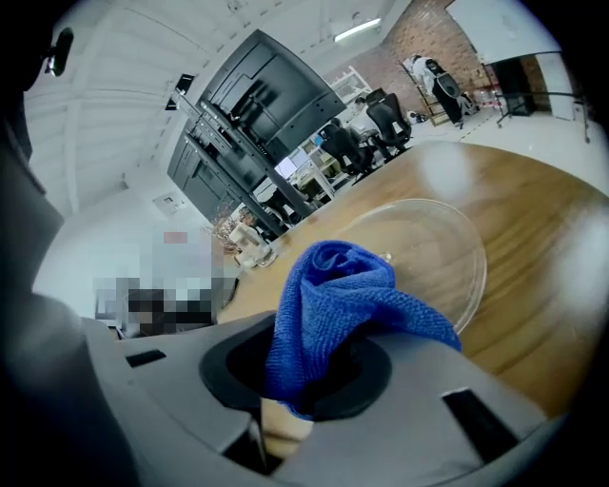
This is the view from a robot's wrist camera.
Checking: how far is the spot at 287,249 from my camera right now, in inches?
18.0 in

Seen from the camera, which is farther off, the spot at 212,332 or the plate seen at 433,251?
the plate seen at 433,251

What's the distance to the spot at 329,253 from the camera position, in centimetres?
11.3 cm

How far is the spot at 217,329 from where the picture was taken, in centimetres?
6.6 cm

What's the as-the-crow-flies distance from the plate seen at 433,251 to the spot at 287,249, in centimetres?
37.9 cm

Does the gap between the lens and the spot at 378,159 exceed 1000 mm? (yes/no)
yes

